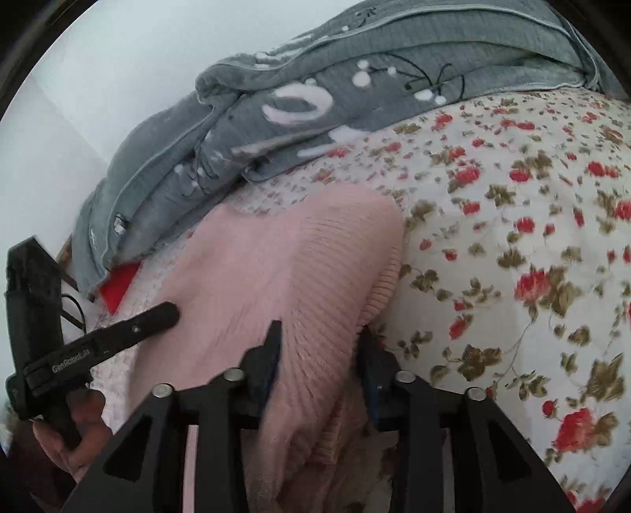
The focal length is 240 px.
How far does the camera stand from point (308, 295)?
105 millimetres

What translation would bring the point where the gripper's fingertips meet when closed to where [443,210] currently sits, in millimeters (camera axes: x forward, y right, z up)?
(19, 83, 77)

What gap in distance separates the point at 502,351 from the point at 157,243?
28.63 inches

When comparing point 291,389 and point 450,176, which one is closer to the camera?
point 291,389

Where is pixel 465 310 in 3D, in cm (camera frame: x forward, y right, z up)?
(10.2, 7.1, -2.0)

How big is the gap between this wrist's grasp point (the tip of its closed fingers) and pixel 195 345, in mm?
93

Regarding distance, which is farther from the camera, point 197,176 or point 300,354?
point 197,176

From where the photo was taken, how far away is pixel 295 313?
10.3cm

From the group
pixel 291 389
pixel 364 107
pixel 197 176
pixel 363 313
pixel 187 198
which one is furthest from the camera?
pixel 187 198

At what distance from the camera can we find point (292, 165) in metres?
0.33

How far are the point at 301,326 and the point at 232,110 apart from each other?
1.211ft

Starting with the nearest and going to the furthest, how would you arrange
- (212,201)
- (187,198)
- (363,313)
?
(363,313), (187,198), (212,201)

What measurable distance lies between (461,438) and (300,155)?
34.7 cm

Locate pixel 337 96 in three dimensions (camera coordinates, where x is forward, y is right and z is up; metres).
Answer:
(0.249, 0.021, 0.216)

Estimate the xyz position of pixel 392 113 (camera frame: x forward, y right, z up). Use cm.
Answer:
(24.7, 8.9, 19.3)

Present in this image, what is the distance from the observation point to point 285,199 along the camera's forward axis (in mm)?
296

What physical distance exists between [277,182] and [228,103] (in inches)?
7.28

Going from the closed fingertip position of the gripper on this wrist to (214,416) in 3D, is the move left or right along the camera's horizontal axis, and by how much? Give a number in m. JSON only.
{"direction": "left", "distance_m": 0.031}

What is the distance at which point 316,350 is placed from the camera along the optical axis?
0.303ft

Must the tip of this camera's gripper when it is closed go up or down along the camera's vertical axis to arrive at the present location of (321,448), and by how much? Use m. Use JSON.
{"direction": "down", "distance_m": 0.037}

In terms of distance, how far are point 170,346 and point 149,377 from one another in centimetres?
3.4

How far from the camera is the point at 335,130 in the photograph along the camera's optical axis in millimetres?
286

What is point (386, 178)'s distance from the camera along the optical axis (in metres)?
0.21

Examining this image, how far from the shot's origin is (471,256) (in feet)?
0.38

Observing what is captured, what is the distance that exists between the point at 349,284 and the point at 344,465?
0.286 ft

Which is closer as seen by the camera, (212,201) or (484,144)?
(484,144)

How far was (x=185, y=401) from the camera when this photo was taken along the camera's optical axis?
0.07m
